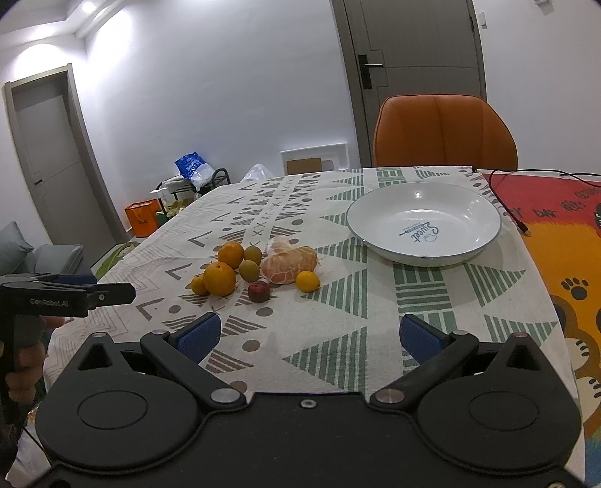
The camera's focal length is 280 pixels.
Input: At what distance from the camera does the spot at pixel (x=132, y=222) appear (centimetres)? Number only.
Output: 238.4
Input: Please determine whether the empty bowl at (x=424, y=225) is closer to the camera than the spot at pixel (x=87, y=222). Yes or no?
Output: yes
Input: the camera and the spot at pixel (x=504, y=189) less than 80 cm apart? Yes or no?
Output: yes
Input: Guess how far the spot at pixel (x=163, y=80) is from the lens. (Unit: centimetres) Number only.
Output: 168.9
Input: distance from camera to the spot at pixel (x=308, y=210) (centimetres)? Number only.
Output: 47.7
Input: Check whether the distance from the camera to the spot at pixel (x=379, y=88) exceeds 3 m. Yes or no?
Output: no
